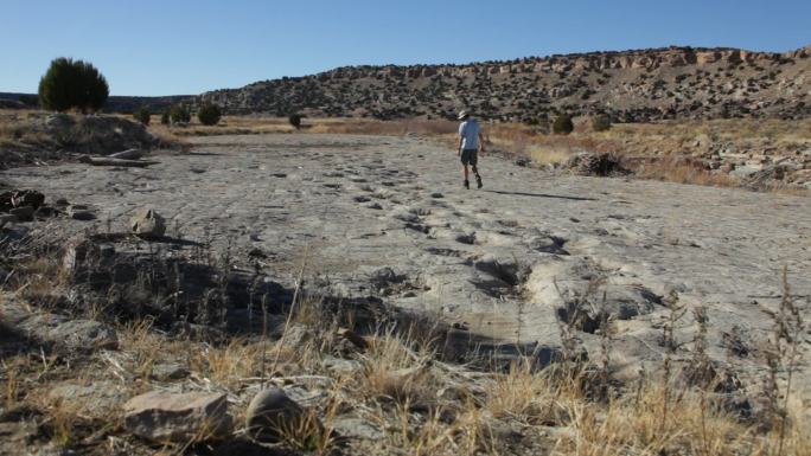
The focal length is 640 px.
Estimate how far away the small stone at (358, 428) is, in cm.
239.5
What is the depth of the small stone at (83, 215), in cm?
667.6
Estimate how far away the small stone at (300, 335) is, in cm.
332.4
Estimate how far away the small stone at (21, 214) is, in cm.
619.1
